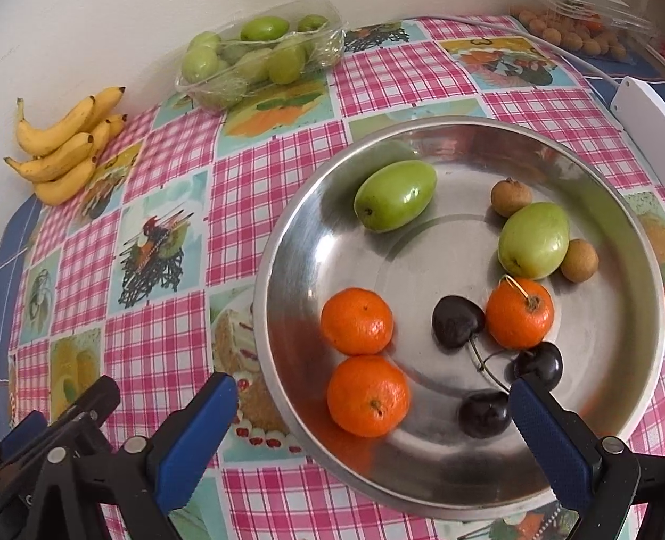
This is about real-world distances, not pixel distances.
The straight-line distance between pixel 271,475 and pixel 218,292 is 5 inches.
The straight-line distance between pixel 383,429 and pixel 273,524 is 4 inches.
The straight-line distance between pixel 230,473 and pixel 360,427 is 4 inches.
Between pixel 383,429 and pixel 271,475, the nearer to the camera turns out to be pixel 383,429.
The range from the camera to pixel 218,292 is 9 inches.
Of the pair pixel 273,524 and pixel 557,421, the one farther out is pixel 273,524.
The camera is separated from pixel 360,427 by 5 inches.
